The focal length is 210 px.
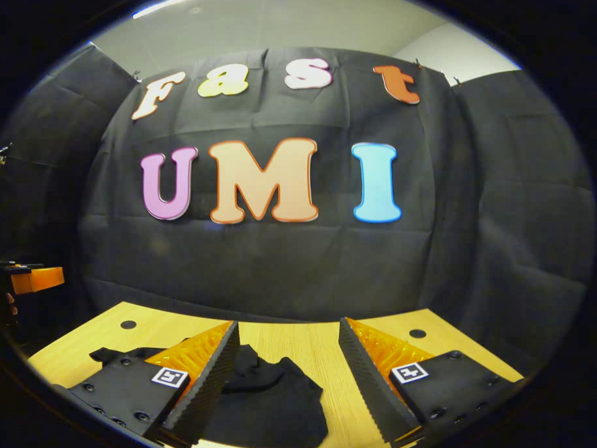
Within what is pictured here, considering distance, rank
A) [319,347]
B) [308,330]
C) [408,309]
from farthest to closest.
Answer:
[408,309] > [308,330] > [319,347]

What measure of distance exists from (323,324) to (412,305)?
1.171 feet

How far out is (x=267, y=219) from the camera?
696mm

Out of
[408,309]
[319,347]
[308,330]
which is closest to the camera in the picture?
[319,347]

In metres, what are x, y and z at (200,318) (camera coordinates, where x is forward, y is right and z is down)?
(0.560, -0.308, 0.332)

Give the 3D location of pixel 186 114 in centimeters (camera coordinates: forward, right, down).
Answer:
(70.2, -44.9, -54.2)

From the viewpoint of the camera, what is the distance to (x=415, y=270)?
0.67 metres

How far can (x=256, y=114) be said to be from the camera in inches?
27.61

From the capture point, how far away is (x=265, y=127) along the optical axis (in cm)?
69.9

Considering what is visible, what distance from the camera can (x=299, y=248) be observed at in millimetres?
690

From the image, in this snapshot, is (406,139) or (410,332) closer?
(410,332)

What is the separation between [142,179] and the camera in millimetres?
698

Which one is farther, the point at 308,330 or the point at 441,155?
the point at 441,155

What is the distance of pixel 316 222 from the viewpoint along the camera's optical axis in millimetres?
691

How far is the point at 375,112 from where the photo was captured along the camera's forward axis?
69.1 cm

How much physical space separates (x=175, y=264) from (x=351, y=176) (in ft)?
2.38

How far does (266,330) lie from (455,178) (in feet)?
3.04

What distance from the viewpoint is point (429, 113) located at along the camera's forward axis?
688 mm

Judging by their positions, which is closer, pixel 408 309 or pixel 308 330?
pixel 308 330

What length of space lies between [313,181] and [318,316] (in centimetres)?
52.1

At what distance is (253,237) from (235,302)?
0.27m

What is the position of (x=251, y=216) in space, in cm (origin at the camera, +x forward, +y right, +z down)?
(69.7, -15.5, -3.2)

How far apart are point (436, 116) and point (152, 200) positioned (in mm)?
1263
